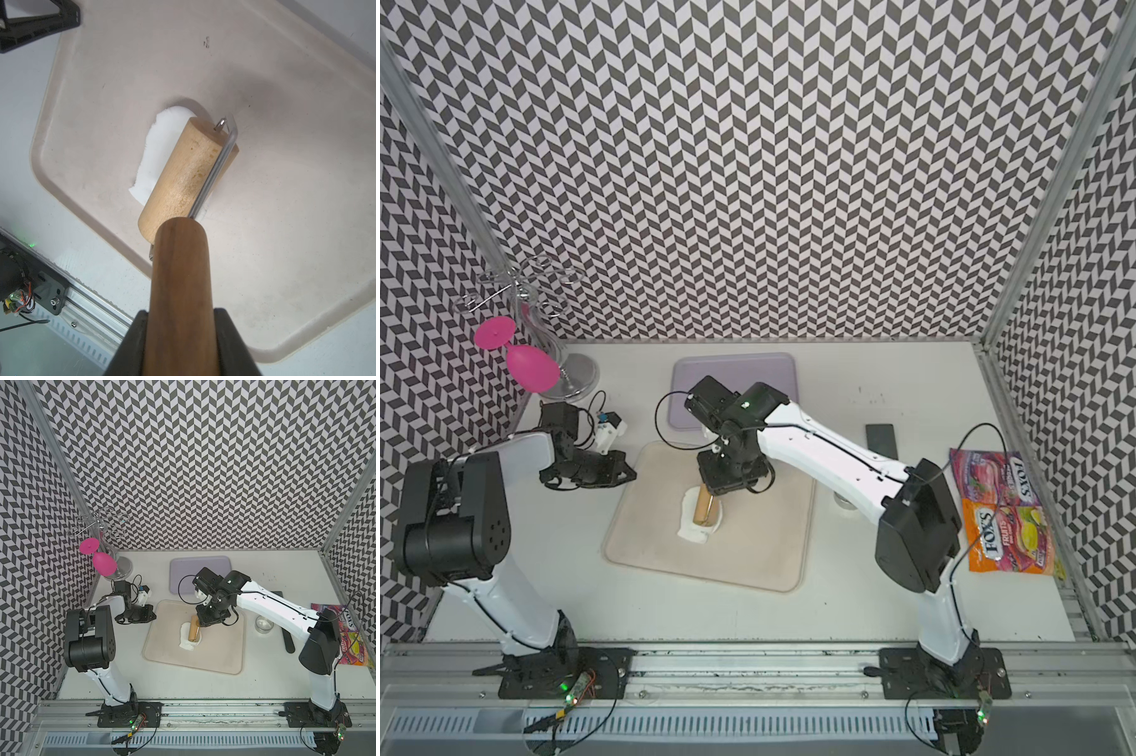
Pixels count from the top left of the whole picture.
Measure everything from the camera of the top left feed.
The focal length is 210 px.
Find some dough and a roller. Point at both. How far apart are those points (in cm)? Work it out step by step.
Dough: at (158, 146), depth: about 22.2 cm
Roller: at (184, 176), depth: about 14.8 cm
Gap in the image plane: about 4.0 cm
Depth gap = 22.2 - 14.8 = 7.4 cm
Straight-line distance = sqrt(gap in the image plane^2 + depth gap^2) = sqrt(4.0^2 + 7.4^2) = 8.4 cm
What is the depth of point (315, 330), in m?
0.226
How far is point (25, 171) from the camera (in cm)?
30.3
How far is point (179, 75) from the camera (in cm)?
19.9
